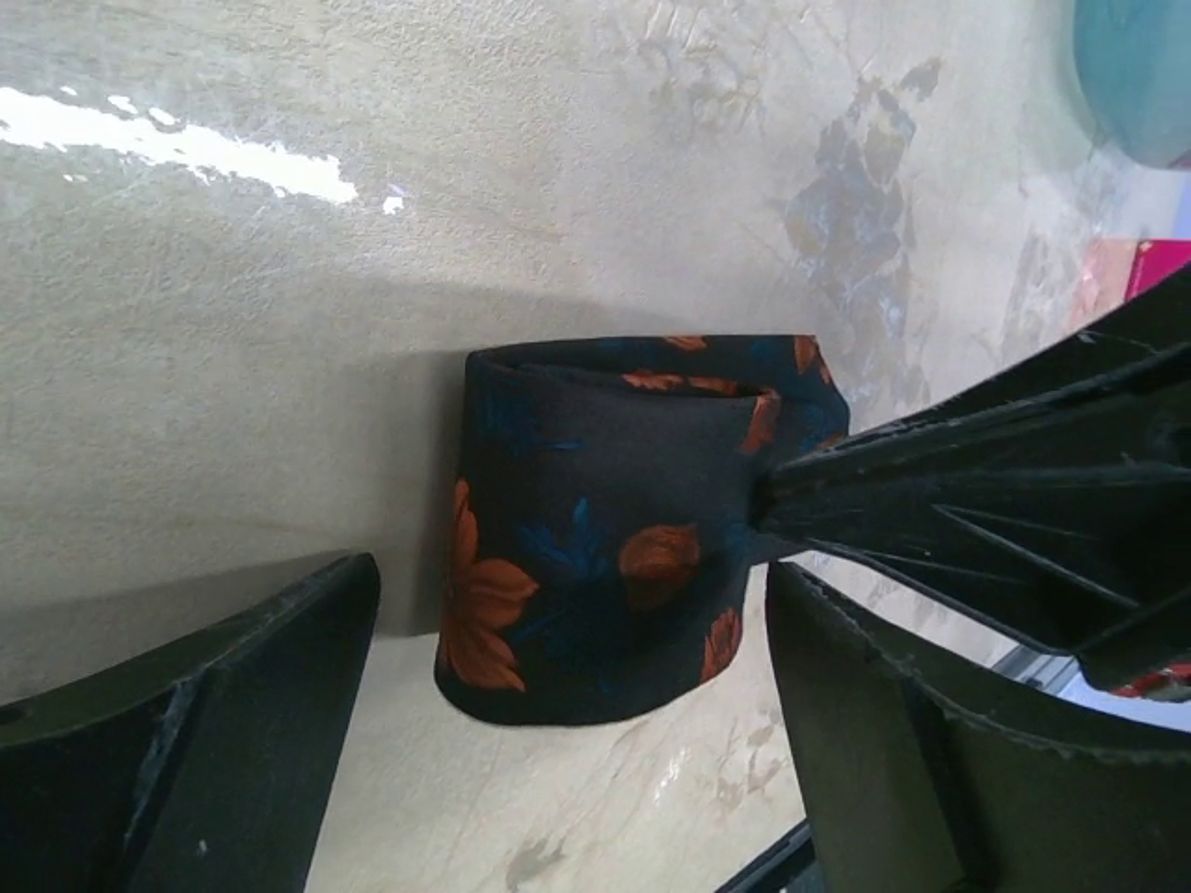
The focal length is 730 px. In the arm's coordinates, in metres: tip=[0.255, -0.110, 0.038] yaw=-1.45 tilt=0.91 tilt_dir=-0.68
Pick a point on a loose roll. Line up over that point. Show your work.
Loose roll: at (596, 540)
Going straight down, the gripper lands at: (567, 572)
Gap right in the image ~ -0.003 m
Gap up in the image ~ 0.011 m
Image right, in the arm's axes = (cos(yaw), sin(yaw)) = (cos(-1.45), sin(-1.45)) = (0.121, -0.993)
Image up, in the arm's axes = (-sin(yaw), cos(yaw)) = (0.993, 0.121)
Move = gap right * image right + gap up * image up = -0.003 * (0.121, -0.993) + 0.011 * (0.993, 0.121) = (0.011, 0.004) m
Target = tip + move = (0.255, -0.110) + (0.011, 0.004) = (0.266, -0.106) m
Length of the move = sqrt(0.011**2 + 0.004**2) = 0.012 m
Lined up already (within 0.02 m)? 0.012 < 0.02, so yes
